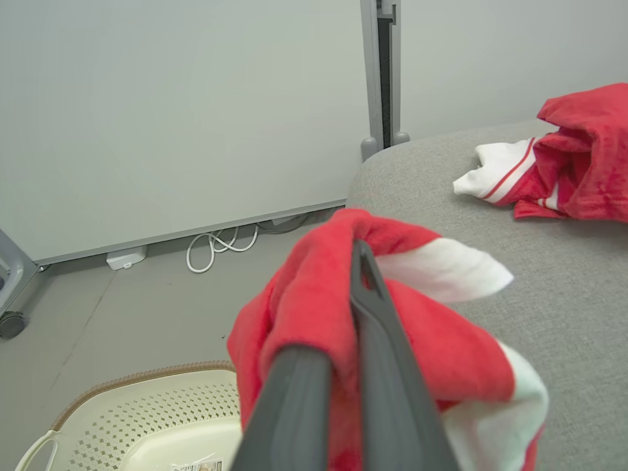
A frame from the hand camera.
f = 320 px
Prompt: Please report the distance between the lens and the basket at x=174, y=408. Measure in mm.
Response: 530 mm

Prompt: Please report the distance between the lens and the spot at x=6, y=432. Measure in mm.
Response: 631 mm

Prompt: Please report the distance between the lens and the spot at x=459, y=221. Measure in mm.
Response: 306 mm

Prompt: Please report the distance between the lens and the spot at x=609, y=80. Measure in mm.
Response: 666 mm

Prompt: Please report the distance between the lens and the spot at x=49, y=210. Measure in mm.
Response: 813 mm

Prompt: Please report the distance between the lens and the spot at x=594, y=19. Measure in mm.
Response: 583 mm

Prompt: Tell me the distance from the camera to the spot at x=354, y=102. Measure in mm.
Response: 692 mm

Prompt: What is the distance between the spot at x=117, y=93 and the basket at x=174, y=408, measured point to point? Measure in mm.
Response: 590 mm

